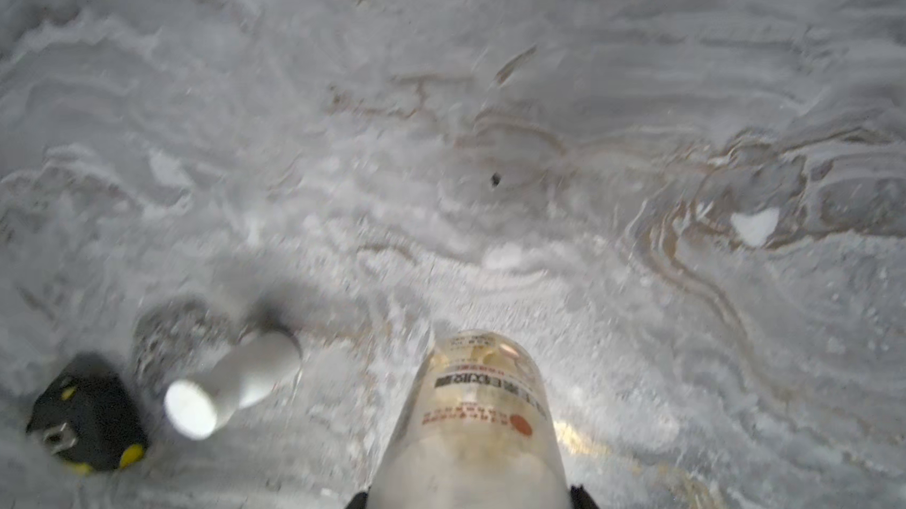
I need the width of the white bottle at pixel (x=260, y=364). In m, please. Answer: 0.030 m.
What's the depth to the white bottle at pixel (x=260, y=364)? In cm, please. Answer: 22.4 cm.
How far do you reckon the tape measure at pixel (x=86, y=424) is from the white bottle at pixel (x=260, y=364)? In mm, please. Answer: 185 mm.
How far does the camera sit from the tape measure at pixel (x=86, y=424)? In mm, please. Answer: 280 mm.
